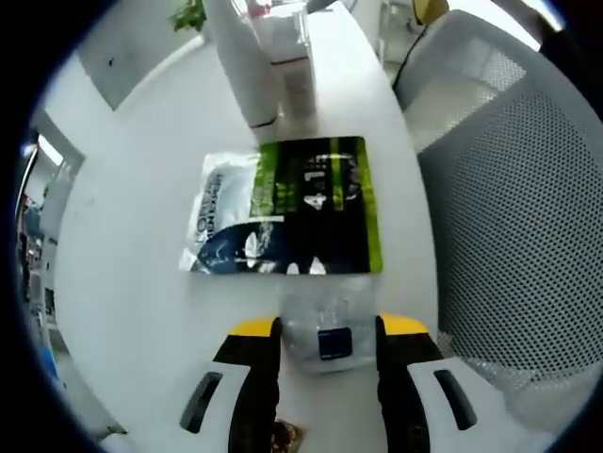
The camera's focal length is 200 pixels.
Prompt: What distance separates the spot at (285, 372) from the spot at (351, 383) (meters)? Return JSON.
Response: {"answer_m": 0.047}

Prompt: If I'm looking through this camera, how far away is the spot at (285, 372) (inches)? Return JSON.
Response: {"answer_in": 4.4}

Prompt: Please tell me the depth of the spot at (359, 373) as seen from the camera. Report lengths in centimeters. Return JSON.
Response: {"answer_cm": 11.0}

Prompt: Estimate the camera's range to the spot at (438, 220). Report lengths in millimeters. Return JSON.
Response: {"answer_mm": 148}

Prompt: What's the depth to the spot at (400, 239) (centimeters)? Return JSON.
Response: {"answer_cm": 13.7}

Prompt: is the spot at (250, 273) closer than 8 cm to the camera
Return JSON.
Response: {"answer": false}

